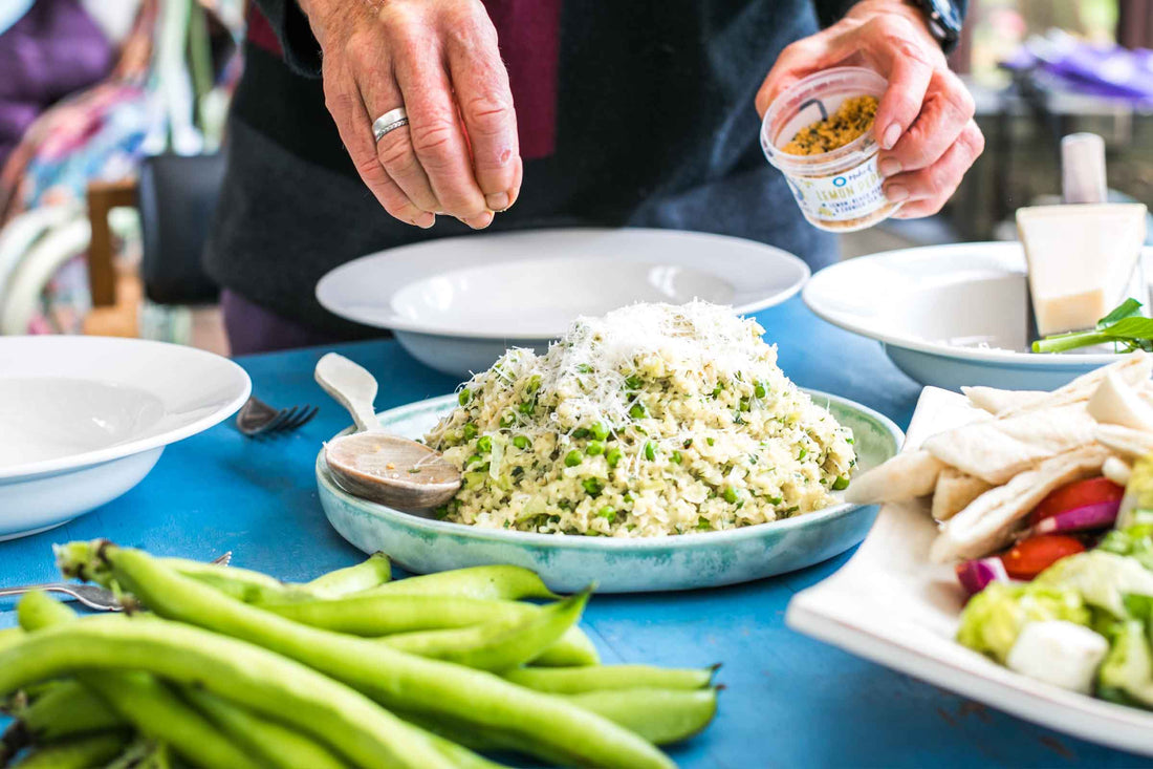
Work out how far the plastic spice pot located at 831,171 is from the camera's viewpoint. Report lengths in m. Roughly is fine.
0.98 meters.
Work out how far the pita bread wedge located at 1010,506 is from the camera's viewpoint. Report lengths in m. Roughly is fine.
0.66 meters.
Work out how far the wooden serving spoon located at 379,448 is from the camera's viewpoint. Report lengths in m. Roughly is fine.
0.80 meters.
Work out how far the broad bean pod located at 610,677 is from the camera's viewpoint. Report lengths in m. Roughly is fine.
0.62 meters.
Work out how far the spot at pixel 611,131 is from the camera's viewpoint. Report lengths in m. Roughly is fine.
1.25 meters.
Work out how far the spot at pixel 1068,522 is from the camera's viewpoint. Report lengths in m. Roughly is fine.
0.65 meters.
